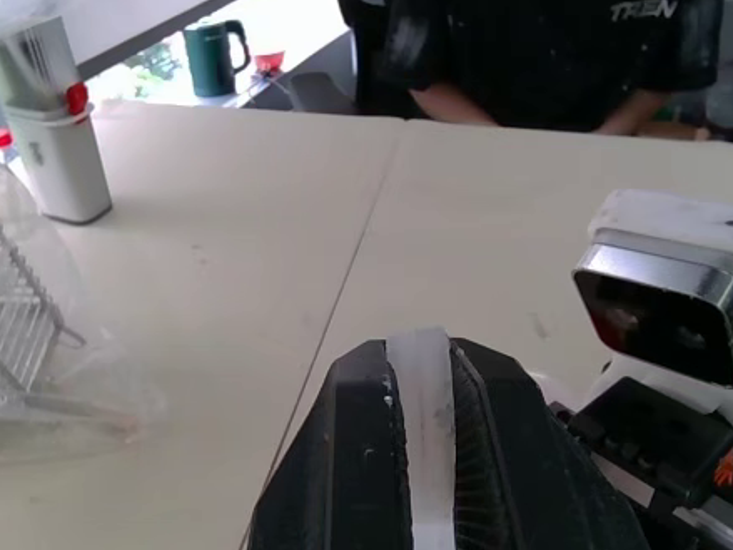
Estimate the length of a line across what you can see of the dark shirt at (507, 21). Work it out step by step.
True size ≈ 47.1 cm
Edge pixels: (389, 21), (722, 21)
Apparent size = 722 - 389 = 333 px
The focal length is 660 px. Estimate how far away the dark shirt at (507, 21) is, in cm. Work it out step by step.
Depth = focal length · true size / apparent size = 660 · 47.1 / 333 = 93.4 cm
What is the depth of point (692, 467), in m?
0.17
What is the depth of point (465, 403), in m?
0.08
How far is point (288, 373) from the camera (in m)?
0.43
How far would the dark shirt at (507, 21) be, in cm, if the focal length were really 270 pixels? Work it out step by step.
Depth = focal length · true size / apparent size = 270 · 47.1 / 333 = 38.2 cm
